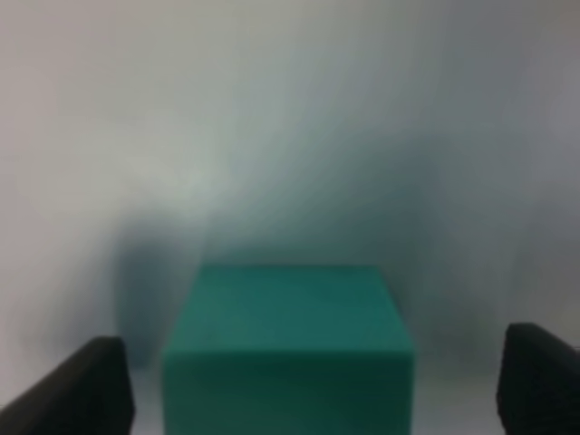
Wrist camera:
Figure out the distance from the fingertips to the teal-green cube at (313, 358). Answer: 20mm.
